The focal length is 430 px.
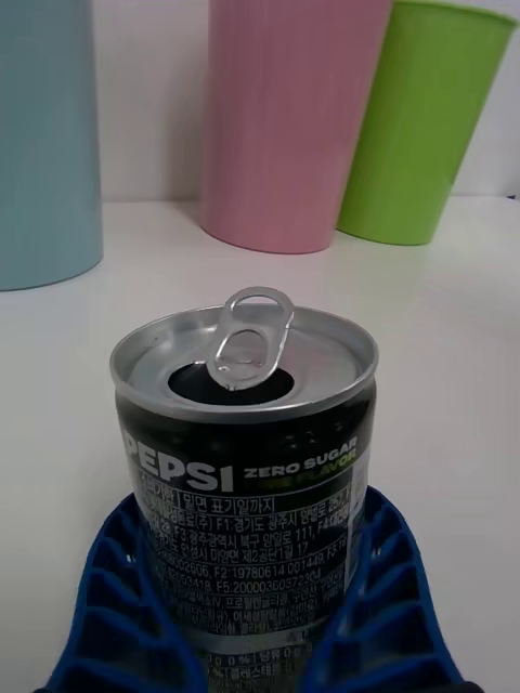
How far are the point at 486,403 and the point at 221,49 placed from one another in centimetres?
34.2

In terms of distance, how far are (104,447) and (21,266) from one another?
0.563 ft

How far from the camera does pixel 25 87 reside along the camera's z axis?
23.9 cm

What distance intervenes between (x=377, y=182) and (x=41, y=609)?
0.468 metres

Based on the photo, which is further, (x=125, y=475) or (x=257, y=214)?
(x=257, y=214)

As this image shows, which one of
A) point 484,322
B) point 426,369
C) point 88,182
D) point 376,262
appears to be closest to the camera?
point 426,369

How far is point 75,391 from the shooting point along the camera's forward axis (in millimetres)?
217

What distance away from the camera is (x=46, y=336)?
0.844ft

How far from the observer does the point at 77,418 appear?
202 mm

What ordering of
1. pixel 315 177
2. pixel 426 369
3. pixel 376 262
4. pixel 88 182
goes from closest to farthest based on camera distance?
1. pixel 426 369
2. pixel 88 182
3. pixel 315 177
4. pixel 376 262

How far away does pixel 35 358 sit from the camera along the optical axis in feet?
0.775

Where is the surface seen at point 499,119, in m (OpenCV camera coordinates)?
(0.411, -0.390, 0.717)

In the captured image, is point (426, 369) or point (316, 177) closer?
point (426, 369)

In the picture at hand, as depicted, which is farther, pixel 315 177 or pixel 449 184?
pixel 449 184

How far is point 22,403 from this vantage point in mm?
206

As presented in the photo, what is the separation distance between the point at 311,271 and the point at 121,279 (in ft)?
0.557

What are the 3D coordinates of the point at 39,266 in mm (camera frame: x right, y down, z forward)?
(-154, -58, 297)

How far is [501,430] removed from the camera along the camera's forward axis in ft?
0.764

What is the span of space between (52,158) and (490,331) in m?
0.339

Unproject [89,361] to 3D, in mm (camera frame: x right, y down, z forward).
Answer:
(-96, 7, 241)

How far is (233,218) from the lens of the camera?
16.24 inches

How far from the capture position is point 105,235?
1.337 feet

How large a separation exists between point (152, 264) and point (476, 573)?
0.310m
